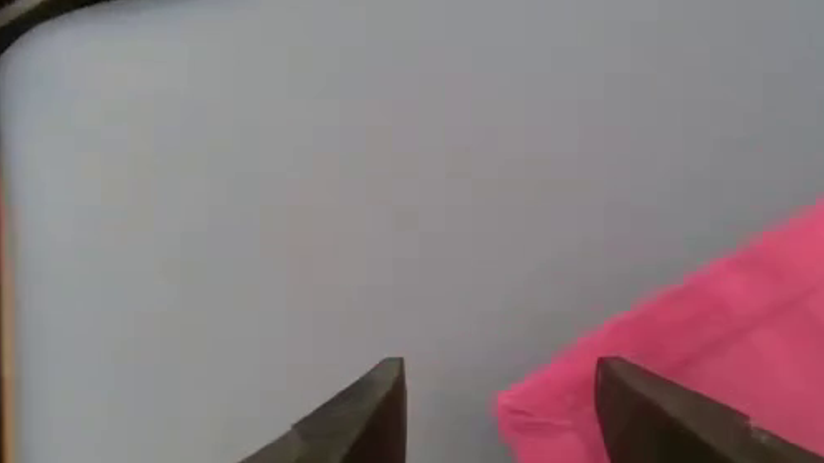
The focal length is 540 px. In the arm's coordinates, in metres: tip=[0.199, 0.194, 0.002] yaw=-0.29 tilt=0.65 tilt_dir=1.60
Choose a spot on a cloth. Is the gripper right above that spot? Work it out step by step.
Cloth: pixel (814, 331)
Spot straight below the gripper: (506, 395)
Gap right in the image ≈ 0.063 m
Gap up in the image ≈ 0.010 m
Image right, in the arm's axes = (cos(yaw), sin(yaw)) = (cos(-0.29), sin(-0.29)) = (0.958, -0.286)
Image up, in the arm's axes = (-sin(yaw), cos(yaw)) = (0.286, 0.958)
Move = gap right * image right + gap up * image up = 0.063 * (0.958, -0.286) + 0.010 * (0.286, 0.958) = (0.063, -0.008) m
Target = tip + move = (0.199, 0.194) + (0.063, -0.008) = (0.262, 0.186) m
Length of the move = sqrt(0.063^2 + (-0.008)^2) = 0.064 m
Lined up (within 0.02 m)? 0.064 >= 0.02, so no
